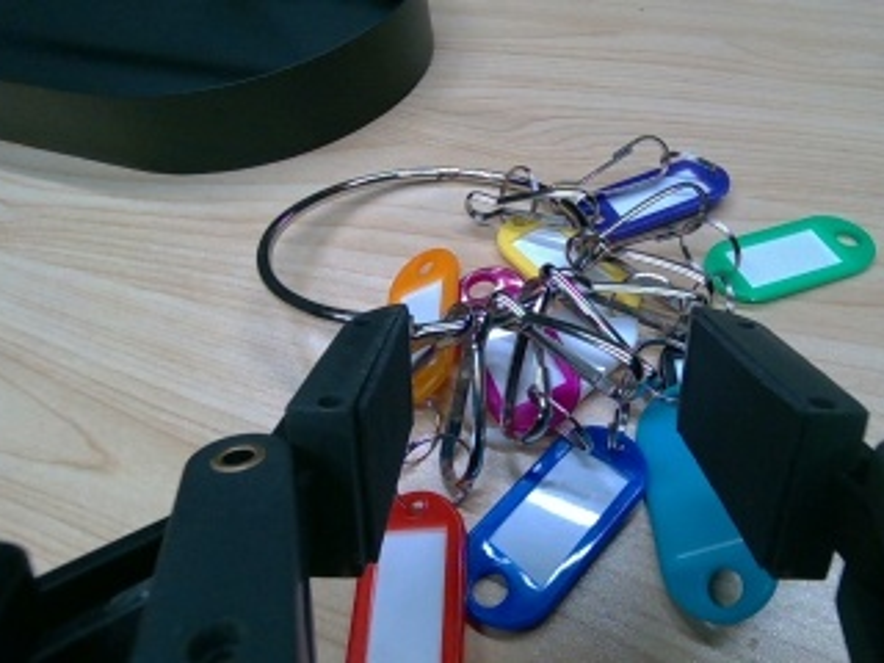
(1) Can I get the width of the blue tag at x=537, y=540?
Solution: 0.022m
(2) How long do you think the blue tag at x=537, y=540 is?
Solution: 0.047m
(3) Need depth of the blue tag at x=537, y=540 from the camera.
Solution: 0.117m
